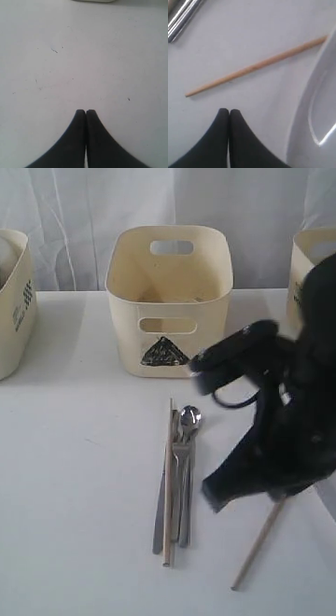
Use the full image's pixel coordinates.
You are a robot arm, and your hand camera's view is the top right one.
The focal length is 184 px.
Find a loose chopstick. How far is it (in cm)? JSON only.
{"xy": [256, 67], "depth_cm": 23.2}
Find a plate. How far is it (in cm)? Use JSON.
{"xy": [332, 112], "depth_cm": 24.6}
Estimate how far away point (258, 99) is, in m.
0.236
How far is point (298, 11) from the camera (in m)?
0.230
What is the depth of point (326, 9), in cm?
23.1
